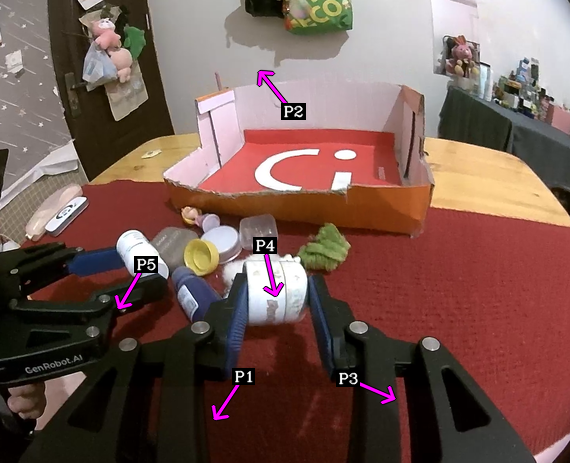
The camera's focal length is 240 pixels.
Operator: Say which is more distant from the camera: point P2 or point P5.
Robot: Point P2
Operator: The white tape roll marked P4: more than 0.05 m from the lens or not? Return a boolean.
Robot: True
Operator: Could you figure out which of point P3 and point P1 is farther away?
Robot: Point P1
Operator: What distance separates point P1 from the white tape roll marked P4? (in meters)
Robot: 0.090 m
